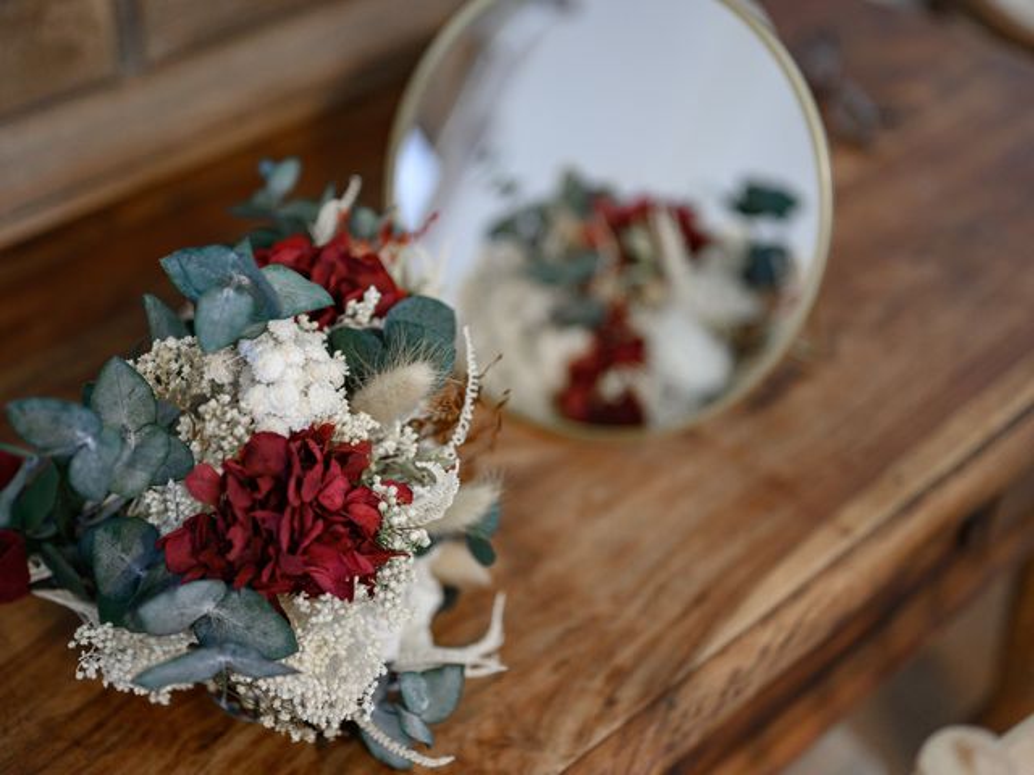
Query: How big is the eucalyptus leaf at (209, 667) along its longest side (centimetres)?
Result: Somewhere around 5.7 cm.
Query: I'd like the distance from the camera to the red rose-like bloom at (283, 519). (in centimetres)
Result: 66.4 cm from the camera.
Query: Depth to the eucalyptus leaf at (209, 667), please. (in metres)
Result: Roughly 0.681 m.
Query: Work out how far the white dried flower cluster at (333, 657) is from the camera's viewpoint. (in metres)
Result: 0.713 m from the camera.
